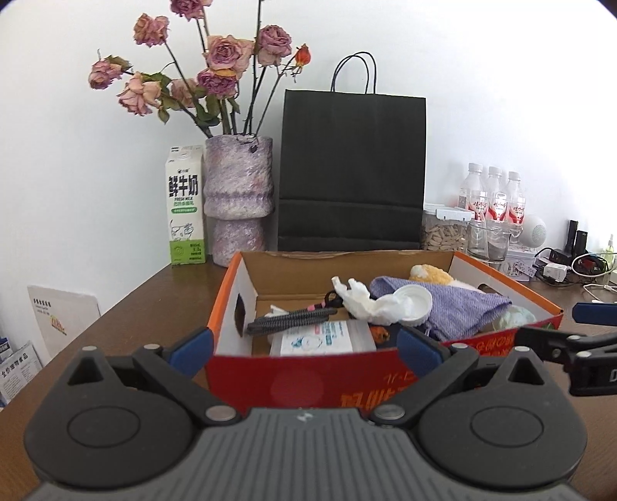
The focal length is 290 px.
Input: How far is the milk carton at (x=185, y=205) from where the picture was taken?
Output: Its depth is about 50.8 cm.
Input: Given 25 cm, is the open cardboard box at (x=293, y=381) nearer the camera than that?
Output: yes
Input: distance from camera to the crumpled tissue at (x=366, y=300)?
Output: Approximately 25.5 cm.
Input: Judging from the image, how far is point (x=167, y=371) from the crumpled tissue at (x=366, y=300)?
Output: 20.5 cm
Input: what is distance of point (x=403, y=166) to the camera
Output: Estimated at 45.8 cm.
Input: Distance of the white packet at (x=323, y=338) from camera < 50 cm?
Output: yes
